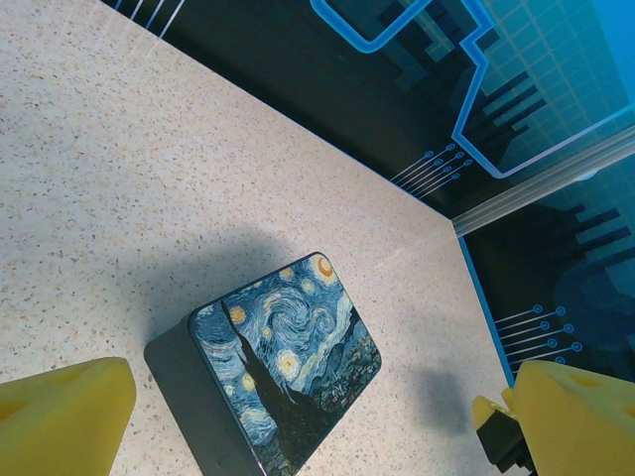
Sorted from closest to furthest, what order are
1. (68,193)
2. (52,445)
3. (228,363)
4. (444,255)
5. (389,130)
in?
1. (52,445)
2. (228,363)
3. (68,193)
4. (389,130)
5. (444,255)

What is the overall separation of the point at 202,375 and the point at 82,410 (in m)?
0.185

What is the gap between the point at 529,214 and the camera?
0.882 metres

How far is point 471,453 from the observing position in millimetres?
553

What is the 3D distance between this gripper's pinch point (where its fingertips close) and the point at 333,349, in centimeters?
25.0

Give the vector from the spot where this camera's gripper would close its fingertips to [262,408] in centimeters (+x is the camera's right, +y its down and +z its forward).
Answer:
(-3.8, 8.1, 16.6)

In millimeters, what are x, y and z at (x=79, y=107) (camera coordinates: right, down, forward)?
(-218, -119, 351)

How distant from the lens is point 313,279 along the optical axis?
0.357 metres

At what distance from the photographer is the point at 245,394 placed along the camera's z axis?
256mm

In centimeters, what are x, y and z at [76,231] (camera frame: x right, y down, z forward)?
(-18.9, -0.5, 30.0)

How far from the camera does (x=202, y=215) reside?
398mm

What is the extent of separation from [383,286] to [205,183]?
307mm

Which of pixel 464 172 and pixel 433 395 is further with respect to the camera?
pixel 464 172

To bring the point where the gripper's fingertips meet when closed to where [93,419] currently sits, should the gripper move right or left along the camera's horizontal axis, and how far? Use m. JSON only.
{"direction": "left", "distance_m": 0.047}

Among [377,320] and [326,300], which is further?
[377,320]

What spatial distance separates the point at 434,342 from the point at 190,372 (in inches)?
18.12

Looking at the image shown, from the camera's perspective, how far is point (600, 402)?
0.224 ft

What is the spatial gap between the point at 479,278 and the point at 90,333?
85.5 cm

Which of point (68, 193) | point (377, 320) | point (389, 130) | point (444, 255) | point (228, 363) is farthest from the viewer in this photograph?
point (444, 255)

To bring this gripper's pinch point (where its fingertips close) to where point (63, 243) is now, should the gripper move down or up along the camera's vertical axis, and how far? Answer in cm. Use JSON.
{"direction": "up", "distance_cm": 3.0}

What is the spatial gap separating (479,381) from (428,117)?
47.2cm

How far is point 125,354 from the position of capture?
0.934 ft

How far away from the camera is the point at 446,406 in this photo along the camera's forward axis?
561mm

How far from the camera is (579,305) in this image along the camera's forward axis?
2.502ft

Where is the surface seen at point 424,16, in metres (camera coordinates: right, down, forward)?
(0.146, -0.302, 0.523)

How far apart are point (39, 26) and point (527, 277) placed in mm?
922

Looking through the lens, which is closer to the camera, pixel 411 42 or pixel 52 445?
pixel 52 445
